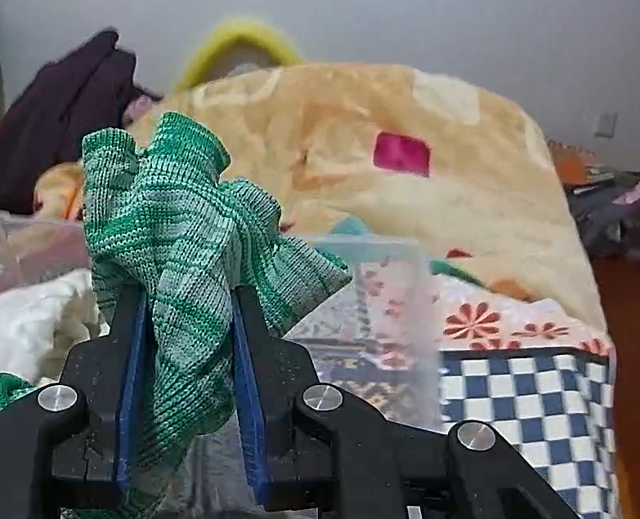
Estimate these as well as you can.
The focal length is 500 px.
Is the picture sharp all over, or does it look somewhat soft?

Somewhat soft

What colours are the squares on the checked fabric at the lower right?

The squares are dark blue and white.

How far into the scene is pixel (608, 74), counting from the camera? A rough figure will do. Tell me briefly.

Close to 1456 millimeters.

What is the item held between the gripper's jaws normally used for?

Protecting hands during work

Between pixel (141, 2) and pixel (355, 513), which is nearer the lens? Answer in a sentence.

Pixel (355, 513) is nearer.

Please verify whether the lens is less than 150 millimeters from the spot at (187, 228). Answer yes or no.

yes

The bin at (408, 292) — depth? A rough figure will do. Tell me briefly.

Depth: 254 millimeters.

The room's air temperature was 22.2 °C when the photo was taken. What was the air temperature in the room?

22.2 °C

